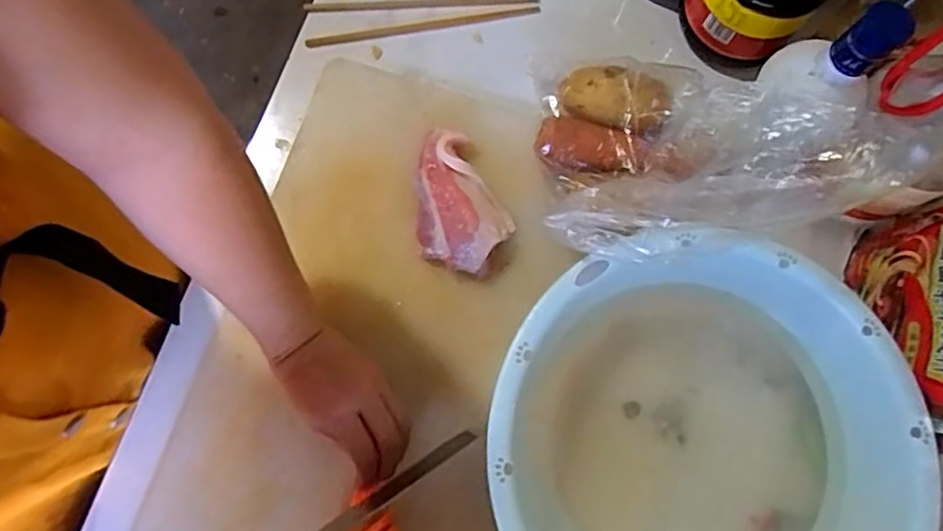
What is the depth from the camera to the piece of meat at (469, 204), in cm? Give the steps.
Edge pixels: (463, 135), (466, 275)
Physical span across the view ≈ 12.7 cm
Span in the image = √((466 - 463)² + (275 - 135)²) = 140 px
Focal length ≈ 660 px
Distance = focal length × physical span / span in the image = 660 × 12.7 / 140 = 59.9 cm
